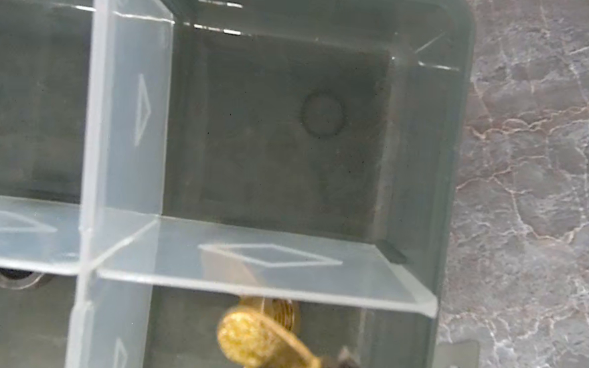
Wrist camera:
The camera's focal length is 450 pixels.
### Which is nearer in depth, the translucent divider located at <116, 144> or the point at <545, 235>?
translucent divider located at <116, 144>

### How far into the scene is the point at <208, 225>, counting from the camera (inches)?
5.6

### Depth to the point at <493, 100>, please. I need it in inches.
6.0

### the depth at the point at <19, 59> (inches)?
5.5

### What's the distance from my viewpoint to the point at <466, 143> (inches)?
6.0

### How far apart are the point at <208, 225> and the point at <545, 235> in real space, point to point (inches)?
4.4

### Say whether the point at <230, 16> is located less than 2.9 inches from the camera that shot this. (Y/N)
N.

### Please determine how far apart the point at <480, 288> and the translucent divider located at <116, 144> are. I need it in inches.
4.9

